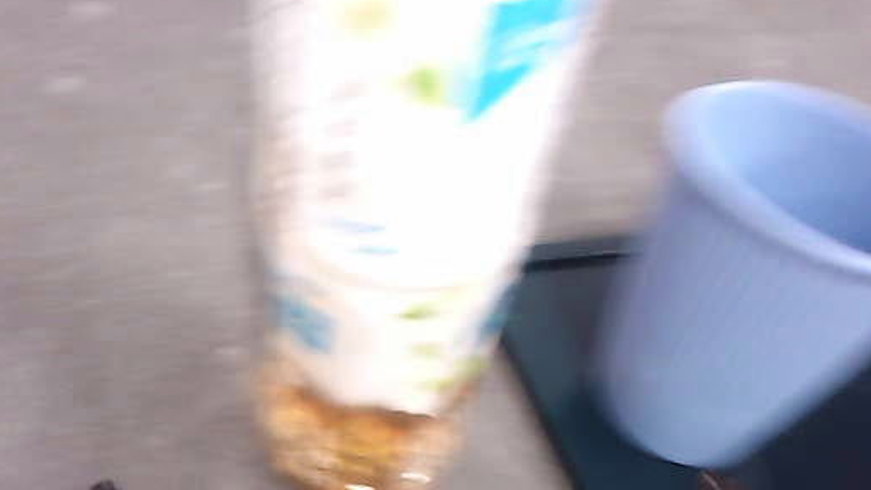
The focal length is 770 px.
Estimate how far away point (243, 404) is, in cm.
26.6
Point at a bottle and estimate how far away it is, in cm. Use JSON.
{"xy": [423, 33], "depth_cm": 12.8}
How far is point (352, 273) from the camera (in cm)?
17.2
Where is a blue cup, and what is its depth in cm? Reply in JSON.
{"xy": [790, 261], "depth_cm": 19.4}
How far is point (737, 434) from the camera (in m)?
0.26
